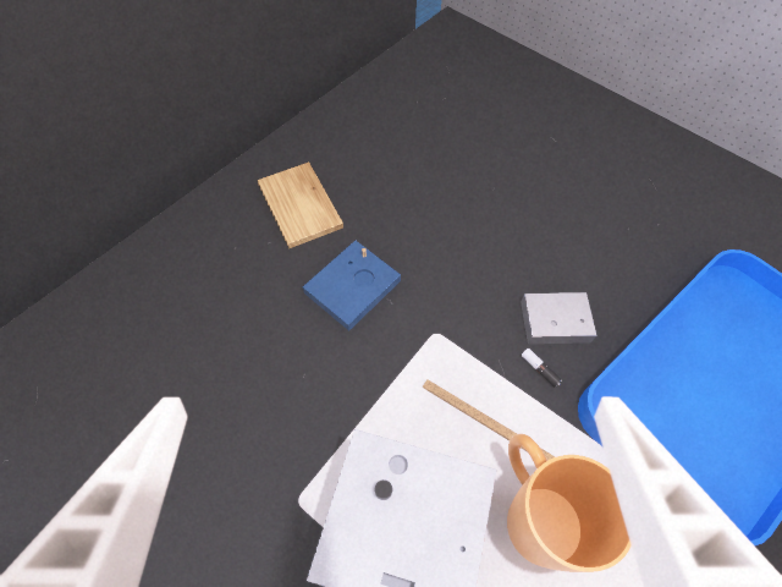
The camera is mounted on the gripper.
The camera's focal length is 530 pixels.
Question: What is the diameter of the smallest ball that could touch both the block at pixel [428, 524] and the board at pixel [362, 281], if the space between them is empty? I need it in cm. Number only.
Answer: 12

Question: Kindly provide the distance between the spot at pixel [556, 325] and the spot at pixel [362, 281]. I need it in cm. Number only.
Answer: 20

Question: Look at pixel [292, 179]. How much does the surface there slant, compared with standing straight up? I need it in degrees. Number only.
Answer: 90

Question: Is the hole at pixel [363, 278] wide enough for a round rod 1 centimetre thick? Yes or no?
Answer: yes

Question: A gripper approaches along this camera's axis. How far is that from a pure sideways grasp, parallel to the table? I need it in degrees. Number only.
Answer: 60

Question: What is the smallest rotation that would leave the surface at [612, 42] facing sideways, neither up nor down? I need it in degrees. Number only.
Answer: 0

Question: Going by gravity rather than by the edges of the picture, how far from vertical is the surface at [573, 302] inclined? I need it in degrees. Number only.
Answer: 90

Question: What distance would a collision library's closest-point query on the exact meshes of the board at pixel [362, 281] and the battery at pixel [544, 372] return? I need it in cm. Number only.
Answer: 15

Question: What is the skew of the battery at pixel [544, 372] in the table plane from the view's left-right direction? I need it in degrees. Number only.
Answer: 50

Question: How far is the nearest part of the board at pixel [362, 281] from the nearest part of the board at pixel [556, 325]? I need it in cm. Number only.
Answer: 13

